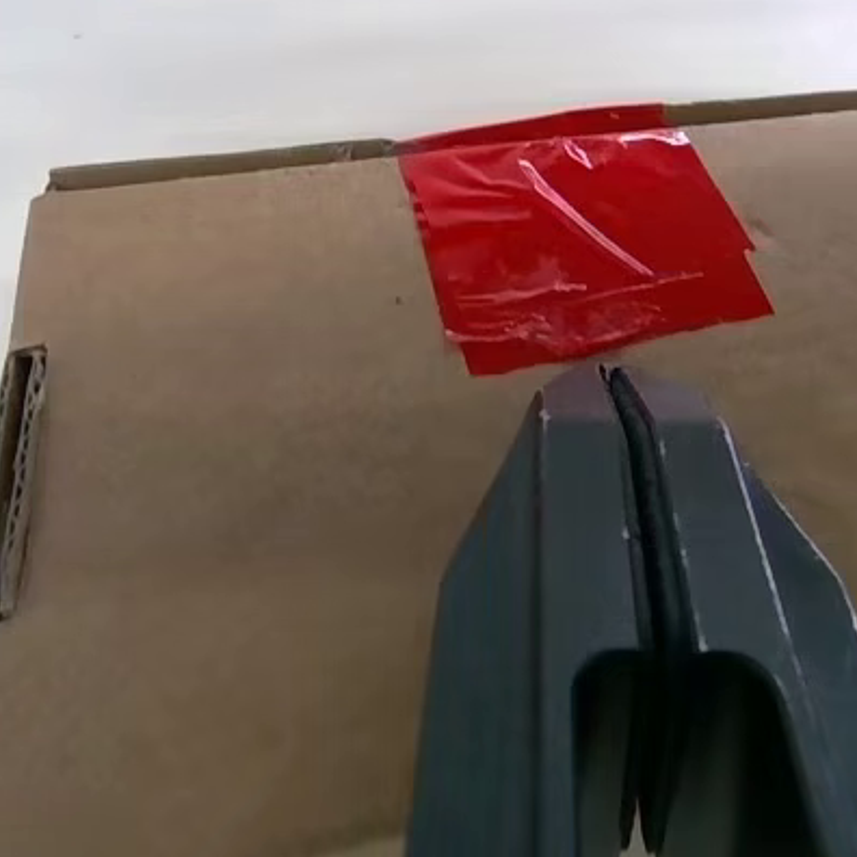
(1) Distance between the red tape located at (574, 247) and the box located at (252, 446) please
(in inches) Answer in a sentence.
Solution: The box located at (252, 446) lies at a distance from the red tape located at (574, 247) of about 2.0 inches.
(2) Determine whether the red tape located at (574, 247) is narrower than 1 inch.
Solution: nope
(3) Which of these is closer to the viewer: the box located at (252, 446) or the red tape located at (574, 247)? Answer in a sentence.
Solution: Depth-wise, of the box located at (252, 446) and the red tape located at (574, 247), the nearer is the box.
